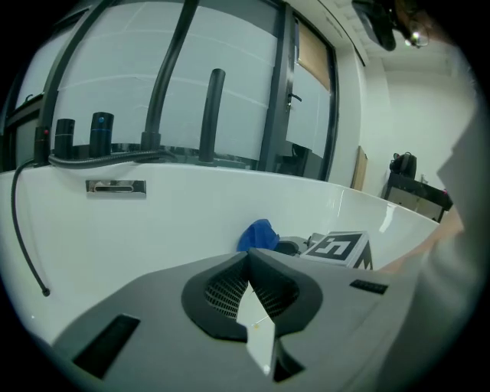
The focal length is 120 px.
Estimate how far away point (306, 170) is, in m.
1.032
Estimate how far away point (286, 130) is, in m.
0.766
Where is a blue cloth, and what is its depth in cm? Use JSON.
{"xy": [259, 234], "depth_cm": 20.4}
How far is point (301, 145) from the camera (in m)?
0.889
